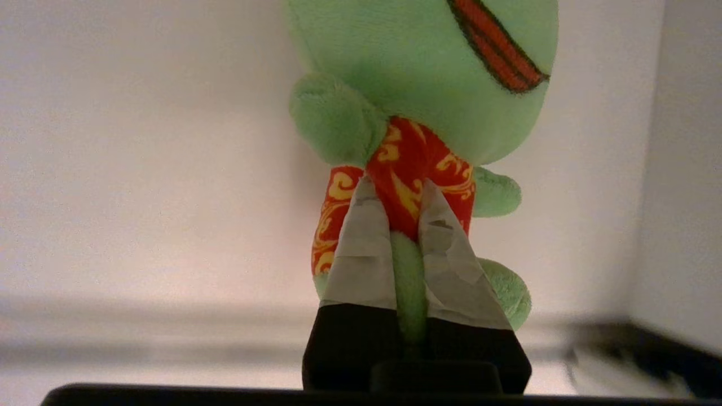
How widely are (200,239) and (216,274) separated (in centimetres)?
2.3

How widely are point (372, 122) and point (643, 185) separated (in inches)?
10.11

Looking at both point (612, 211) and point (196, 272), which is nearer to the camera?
point (196, 272)

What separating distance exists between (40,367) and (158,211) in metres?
0.107

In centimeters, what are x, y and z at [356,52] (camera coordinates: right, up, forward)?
(-0.3, 5.6, 13.3)

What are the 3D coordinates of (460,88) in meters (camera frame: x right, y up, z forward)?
(0.038, 0.045, 0.141)

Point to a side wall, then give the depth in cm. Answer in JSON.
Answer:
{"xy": [687, 169], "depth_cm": 24.5}

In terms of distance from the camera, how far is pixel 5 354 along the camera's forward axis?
0.636 ft

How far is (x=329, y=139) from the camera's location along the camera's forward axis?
12.5cm

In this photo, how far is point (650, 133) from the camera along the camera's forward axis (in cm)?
27.4

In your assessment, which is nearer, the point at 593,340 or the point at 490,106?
the point at 490,106

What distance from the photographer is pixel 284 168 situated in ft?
0.726

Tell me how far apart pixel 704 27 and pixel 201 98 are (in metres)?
0.333

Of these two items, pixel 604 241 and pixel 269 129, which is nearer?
pixel 269 129

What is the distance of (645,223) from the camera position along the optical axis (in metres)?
0.270

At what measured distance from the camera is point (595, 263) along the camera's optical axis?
0.927 ft

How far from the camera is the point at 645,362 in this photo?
23.7 cm

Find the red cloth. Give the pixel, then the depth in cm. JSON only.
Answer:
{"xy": [406, 163], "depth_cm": 12.8}

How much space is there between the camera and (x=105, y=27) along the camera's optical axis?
0.634ft
